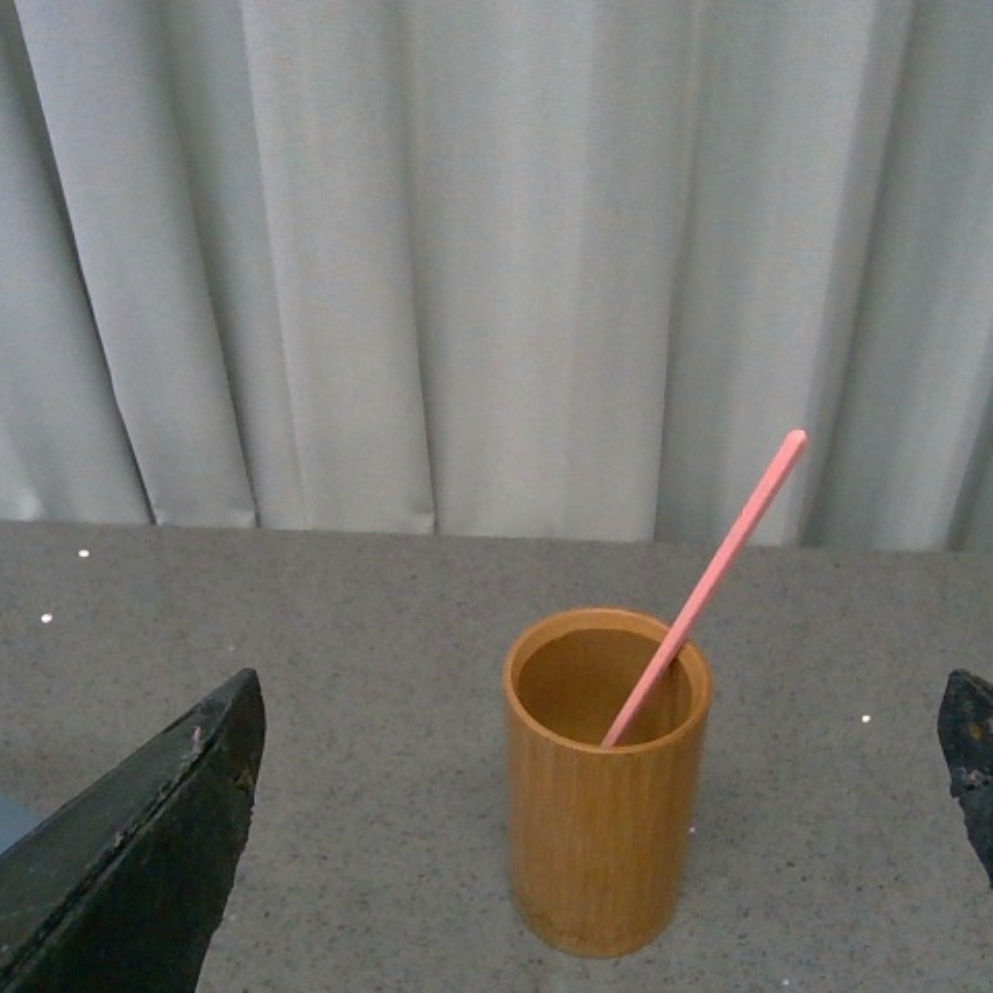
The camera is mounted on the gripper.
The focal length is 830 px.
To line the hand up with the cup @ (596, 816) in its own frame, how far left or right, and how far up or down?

right 21 mm, down 184 mm

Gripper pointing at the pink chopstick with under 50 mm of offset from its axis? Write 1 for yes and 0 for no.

0

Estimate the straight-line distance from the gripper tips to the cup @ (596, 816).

227 mm

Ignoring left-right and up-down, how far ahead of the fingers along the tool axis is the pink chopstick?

204 mm

